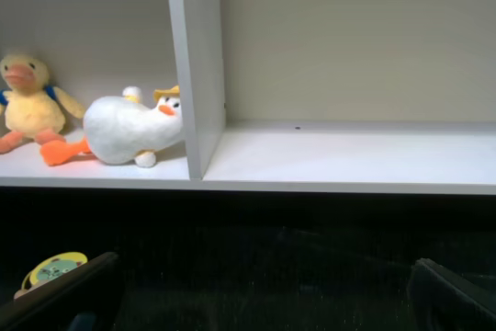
1. If the image were flipped left-to-right, on which side of the white plush duck at x=130, y=130 would the yellow plush duck at x=34, y=116 be, right or left?
Right.
2. Which way do you tap the yellow plush duck at x=34, y=116, left or right in this view, to open the gap between it and the white plush duck at x=130, y=130?
Left.
